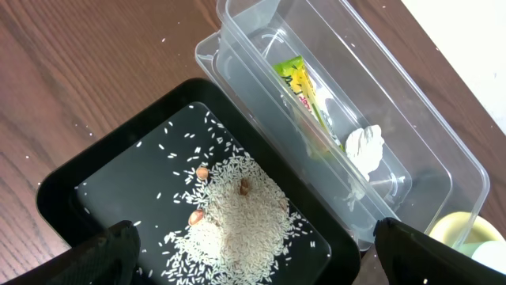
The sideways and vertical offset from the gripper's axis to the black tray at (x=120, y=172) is 13.9 cm left and 6.9 cm down.
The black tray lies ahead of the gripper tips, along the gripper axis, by 15.2 cm.
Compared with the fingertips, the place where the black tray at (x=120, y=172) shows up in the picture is higher.
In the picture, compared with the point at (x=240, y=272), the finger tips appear higher.
